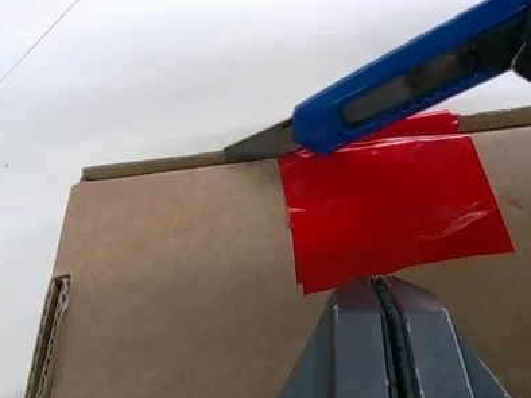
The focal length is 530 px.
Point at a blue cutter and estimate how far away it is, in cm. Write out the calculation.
Position in the image: (409, 72)
Edge pixels: (383, 58), (413, 114)
Size in pixels = sqrt((413 - 383)**2 + (114 - 58)**2) = 64 px
Physical size ~ 1.4 cm
Depth = focal length * physical size / size in pixels = 530 * 1.4 / 64 = 11.6 cm
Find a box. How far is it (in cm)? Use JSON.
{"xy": [217, 382], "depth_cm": 10.0}
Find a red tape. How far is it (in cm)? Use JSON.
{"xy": [395, 212], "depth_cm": 12.6}
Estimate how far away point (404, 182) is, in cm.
13.1
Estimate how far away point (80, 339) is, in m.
0.109
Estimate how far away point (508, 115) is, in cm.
14.7
